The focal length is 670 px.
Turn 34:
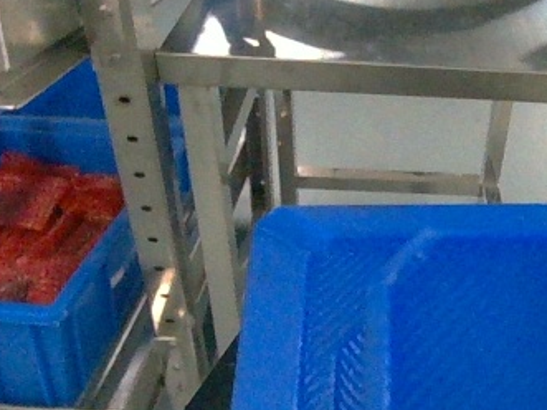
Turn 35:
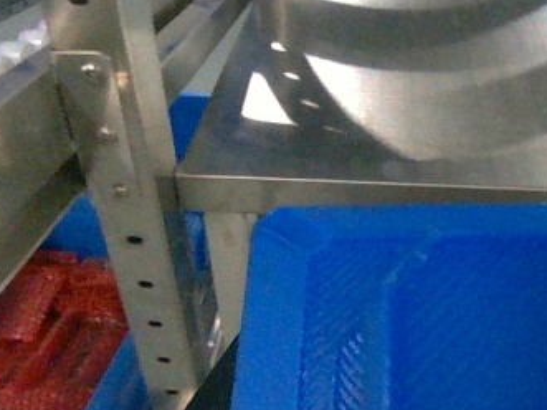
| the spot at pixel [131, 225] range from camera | 53 cm |
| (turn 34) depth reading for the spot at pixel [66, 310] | 82 cm |
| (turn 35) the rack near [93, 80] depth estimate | 45 cm |
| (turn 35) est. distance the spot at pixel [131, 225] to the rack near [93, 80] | 13 cm |
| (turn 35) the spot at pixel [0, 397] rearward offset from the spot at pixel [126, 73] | 39 cm |
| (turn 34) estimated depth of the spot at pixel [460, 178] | 150 cm |
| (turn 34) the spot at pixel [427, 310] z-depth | 7 cm |
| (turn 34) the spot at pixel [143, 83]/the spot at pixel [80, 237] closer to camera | The spot at pixel [143, 83] |
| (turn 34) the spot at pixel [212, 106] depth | 77 cm |
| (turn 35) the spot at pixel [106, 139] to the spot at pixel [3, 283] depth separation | 7 cm |
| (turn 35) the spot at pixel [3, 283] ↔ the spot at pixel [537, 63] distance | 54 cm |
